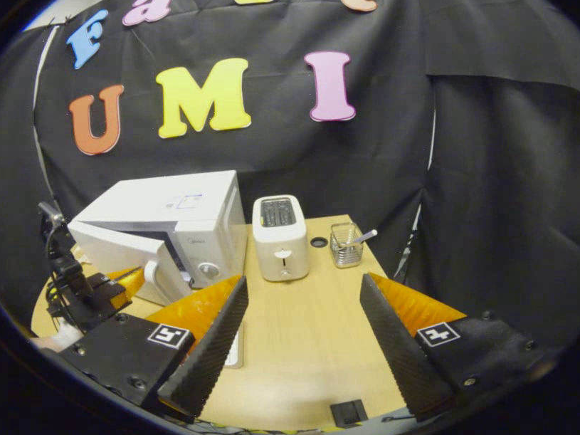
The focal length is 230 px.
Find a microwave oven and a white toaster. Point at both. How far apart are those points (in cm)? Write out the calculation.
Microwave oven: pixel (172, 203), depth ≈ 46.8 cm
White toaster: pixel (279, 238), depth ≈ 49.8 cm
Difference across the image ≈ 26.1 cm
Depth difference = 49.8 − 46.8 = 3.0 cm
Distance = √(difference across the image² + depth difference²) = √(26.1² + 3.0²) = 26.3 cm
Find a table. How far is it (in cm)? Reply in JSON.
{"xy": [299, 348], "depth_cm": 34.8}
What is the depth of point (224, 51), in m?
0.668
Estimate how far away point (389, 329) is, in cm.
8.1
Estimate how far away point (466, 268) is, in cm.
66.1
